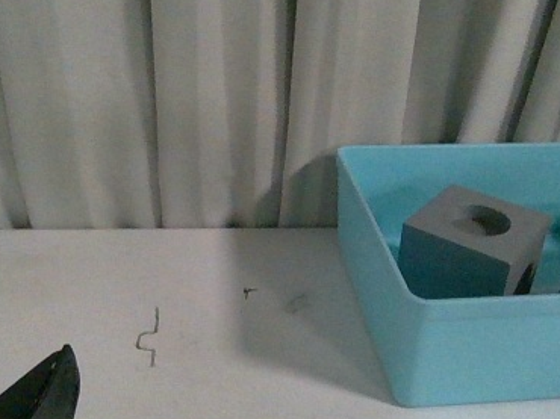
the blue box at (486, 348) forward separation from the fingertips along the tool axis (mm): 226
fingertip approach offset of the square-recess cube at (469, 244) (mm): 307
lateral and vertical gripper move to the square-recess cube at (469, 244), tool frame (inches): 6 right and 6 down
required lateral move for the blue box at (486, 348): right
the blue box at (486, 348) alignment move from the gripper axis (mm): 143 right and 195 down
